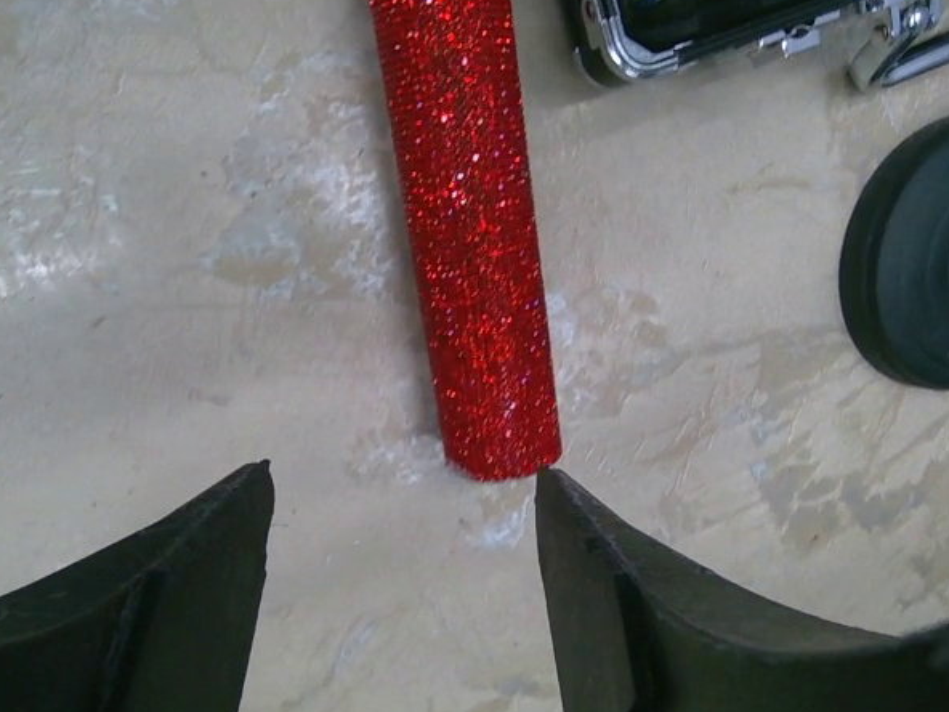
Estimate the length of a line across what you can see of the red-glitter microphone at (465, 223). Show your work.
Actual size: about 3.7 cm
Endpoints: (408, 231), (534, 215)
Apparent size = sqrt((534 - 408)^2 + (231 - 215)^2) = 127 px
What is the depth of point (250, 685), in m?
0.25
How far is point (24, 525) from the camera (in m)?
0.22
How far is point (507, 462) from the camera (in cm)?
21.3
